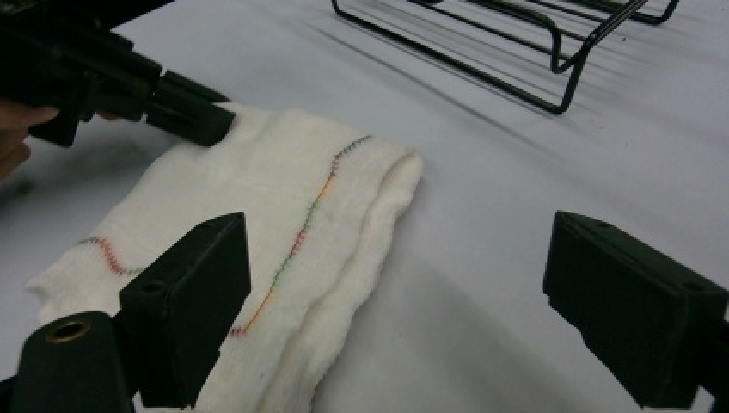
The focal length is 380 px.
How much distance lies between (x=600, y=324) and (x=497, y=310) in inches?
2.67

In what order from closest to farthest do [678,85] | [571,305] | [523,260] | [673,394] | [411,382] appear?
[673,394] → [571,305] → [411,382] → [523,260] → [678,85]

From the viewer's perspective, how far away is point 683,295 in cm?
6.0

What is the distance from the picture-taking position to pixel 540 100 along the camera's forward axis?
0.204 metres

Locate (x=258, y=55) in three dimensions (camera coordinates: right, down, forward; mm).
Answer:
(-80, -114, 282)

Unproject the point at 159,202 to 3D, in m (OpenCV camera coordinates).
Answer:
(-0.099, -0.002, 0.180)

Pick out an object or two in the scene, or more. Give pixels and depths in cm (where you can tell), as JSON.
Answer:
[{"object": "cloth", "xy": [284, 224], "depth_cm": 16.5}, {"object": "wire rack", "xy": [551, 52]}]

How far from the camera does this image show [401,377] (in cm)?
13.4

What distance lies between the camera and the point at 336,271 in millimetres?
154

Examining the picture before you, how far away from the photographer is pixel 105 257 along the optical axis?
0.544 feet

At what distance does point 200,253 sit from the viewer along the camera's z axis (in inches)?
2.92

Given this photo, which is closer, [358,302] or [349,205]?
[358,302]

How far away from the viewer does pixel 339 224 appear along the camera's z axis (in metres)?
0.166

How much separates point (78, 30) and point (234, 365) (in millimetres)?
178

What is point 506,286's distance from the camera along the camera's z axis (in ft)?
0.485

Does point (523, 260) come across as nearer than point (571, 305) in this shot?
No

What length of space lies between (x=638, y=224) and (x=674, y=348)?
0.371 ft

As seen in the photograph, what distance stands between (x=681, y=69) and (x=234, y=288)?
257 millimetres
